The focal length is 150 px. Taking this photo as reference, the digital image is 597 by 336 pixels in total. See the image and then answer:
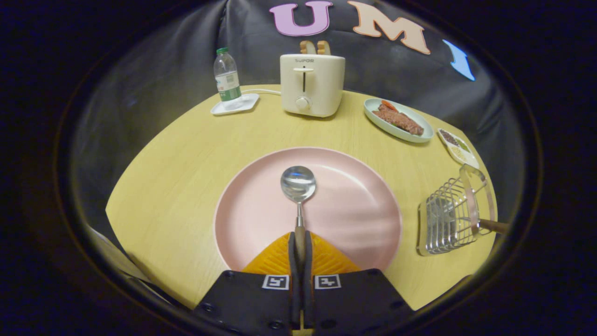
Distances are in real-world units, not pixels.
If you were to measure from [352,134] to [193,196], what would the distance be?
0.317 m

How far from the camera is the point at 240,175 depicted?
7.05 inches

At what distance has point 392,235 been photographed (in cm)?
13.4

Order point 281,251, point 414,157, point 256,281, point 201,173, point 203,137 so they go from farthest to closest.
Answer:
point 203,137, point 414,157, point 201,173, point 281,251, point 256,281

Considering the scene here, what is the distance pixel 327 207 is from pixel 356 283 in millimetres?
126

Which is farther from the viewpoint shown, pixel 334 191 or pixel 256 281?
pixel 334 191

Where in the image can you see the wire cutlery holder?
(450,219)

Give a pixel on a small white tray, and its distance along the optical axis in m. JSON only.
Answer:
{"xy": [249, 102], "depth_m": 0.394}

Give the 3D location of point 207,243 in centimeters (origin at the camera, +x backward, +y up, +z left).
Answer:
(-14.7, -10.1, 12.0)

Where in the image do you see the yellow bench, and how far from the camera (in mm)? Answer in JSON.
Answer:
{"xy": [177, 186], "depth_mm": 204}

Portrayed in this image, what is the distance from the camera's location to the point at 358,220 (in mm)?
165

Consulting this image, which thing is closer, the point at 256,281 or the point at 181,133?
the point at 256,281

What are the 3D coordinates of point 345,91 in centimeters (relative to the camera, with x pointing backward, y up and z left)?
(-48.9, 36.5, -16.9)

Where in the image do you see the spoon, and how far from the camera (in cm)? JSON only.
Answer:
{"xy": [298, 186], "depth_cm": 18.9}

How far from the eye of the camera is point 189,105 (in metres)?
0.563

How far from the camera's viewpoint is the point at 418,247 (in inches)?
5.31

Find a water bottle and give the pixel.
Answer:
(226, 77)

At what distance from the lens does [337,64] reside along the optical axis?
0.711 ft

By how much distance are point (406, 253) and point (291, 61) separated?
1.324ft

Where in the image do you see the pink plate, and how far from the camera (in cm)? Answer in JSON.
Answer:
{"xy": [354, 219], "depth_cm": 16.7}

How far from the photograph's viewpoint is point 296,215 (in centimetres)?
17.2

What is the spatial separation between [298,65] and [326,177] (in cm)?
24.4

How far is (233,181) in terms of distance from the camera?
171 mm
